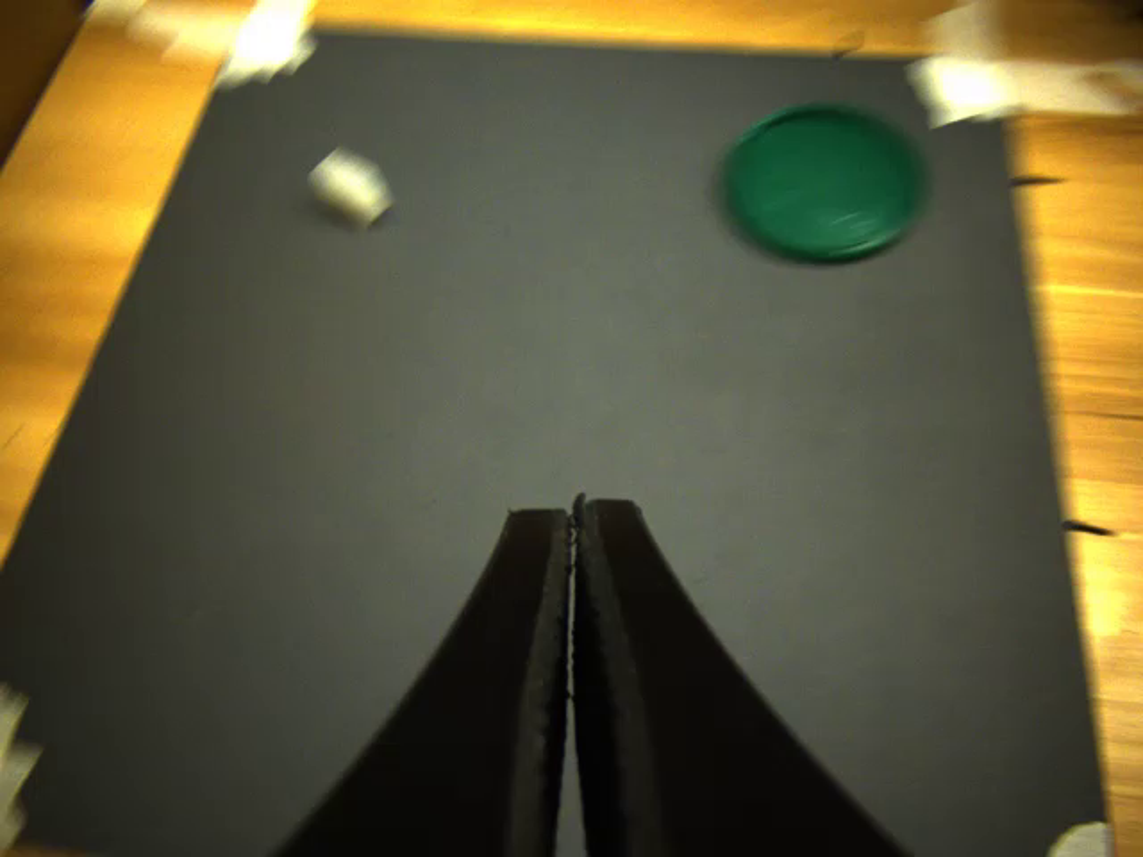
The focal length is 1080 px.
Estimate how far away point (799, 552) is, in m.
0.379
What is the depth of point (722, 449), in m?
0.405
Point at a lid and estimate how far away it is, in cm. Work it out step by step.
Location: (825, 183)
Opposite edges: (720, 183), (926, 183)
Size in the image = 926 - 720 = 206 px
Physical size ≈ 8.6 cm
Distance = focal length · physical size / size in the image = 1080 · 8.6 / 206 = 45.1 cm
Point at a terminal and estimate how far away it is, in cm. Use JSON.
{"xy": [350, 186], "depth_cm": 48.2}
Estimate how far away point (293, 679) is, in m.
0.366
